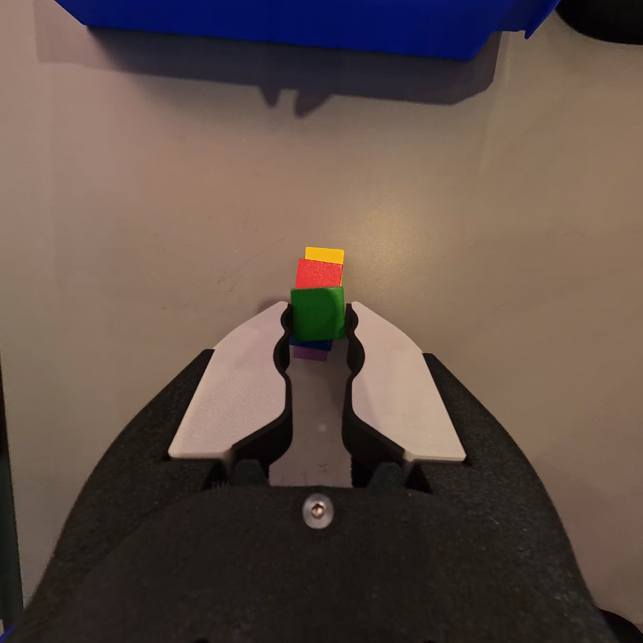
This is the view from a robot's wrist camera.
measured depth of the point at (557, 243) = 18.8 cm
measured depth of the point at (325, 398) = 21.6 cm
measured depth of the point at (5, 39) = 19.1 cm
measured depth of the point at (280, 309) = 11.7 cm
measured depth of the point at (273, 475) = 22.9 cm
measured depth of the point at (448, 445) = 6.5 cm
